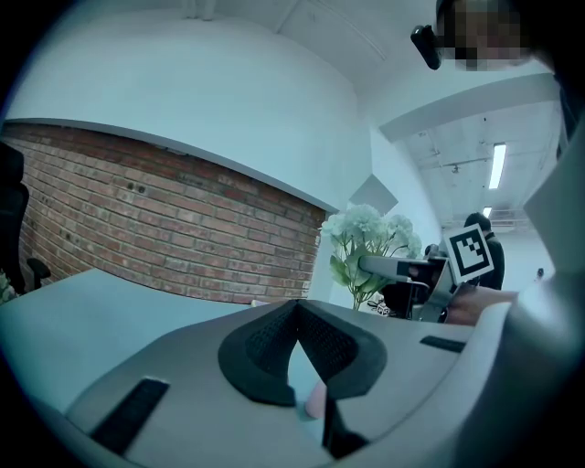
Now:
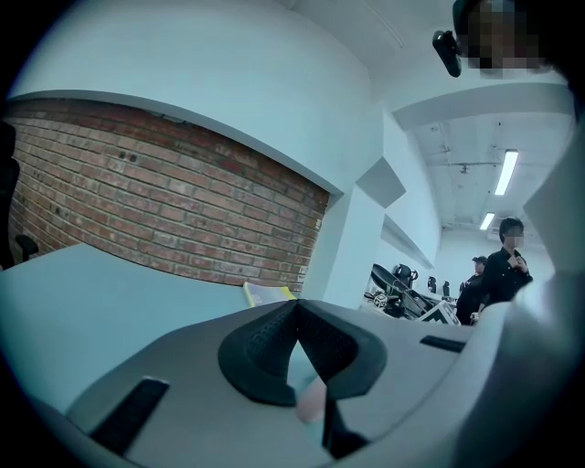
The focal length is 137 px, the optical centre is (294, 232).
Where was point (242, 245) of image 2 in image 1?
[248, 266]
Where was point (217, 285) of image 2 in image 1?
[226, 304]
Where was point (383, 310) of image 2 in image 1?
[386, 316]
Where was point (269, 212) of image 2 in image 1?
[271, 234]
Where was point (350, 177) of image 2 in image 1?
[344, 195]
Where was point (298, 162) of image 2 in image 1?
[294, 187]
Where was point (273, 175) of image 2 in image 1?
[273, 199]
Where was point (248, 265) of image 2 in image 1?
[254, 284]
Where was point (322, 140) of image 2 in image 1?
[314, 163]
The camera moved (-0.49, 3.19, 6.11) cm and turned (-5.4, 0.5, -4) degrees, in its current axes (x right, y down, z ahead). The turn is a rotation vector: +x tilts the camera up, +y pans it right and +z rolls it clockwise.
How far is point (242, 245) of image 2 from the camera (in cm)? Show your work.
Same point in image 1: (248, 266)
Lens distortion: small
With the camera's turn undone = (248, 266) rotated by (5.4, -0.5, 4) degrees = (246, 249)
Disparity in x = 246 - 242 = 4 px, too small to triangulate
Depth by eye ~ 64.9 cm
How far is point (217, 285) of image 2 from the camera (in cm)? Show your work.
Same point in image 1: (226, 304)
Lens distortion: too large to triangulate
Depth by eye ~ 57.8 cm
